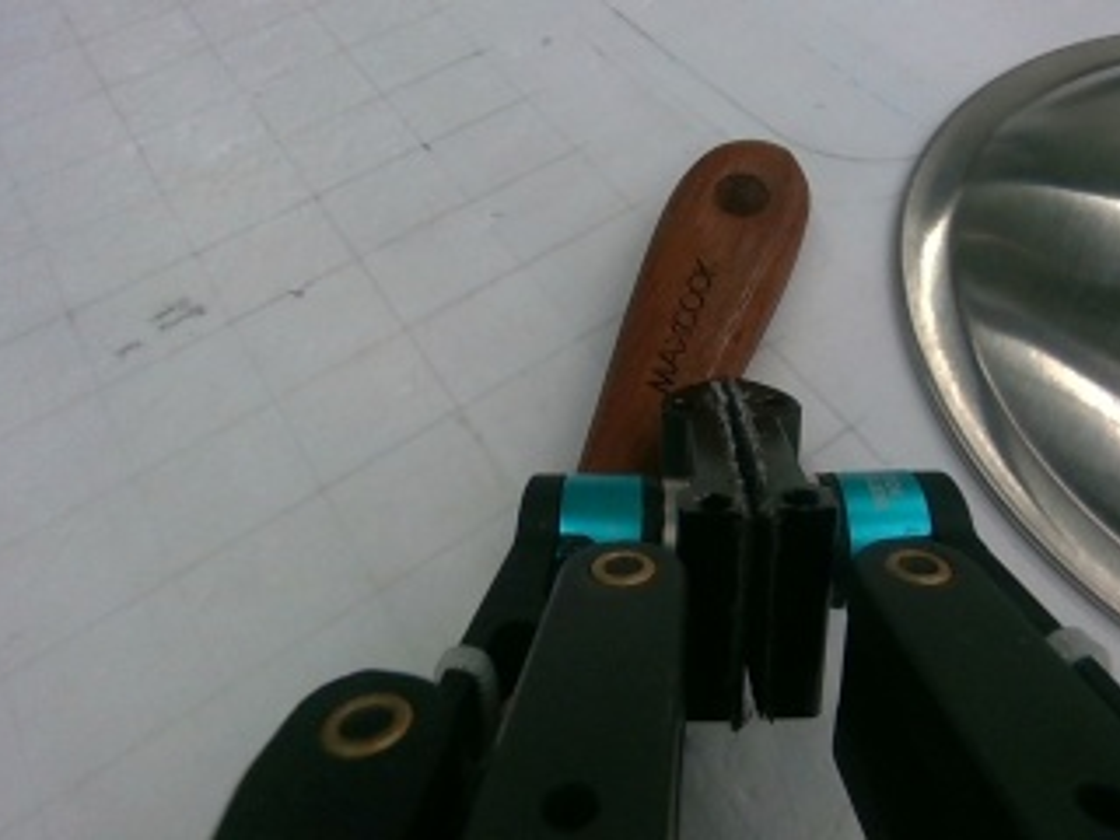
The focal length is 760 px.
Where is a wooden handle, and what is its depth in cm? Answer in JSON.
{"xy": [729, 236], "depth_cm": 10.7}
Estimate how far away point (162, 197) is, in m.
0.146
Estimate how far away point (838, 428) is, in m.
0.119
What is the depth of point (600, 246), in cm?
13.8
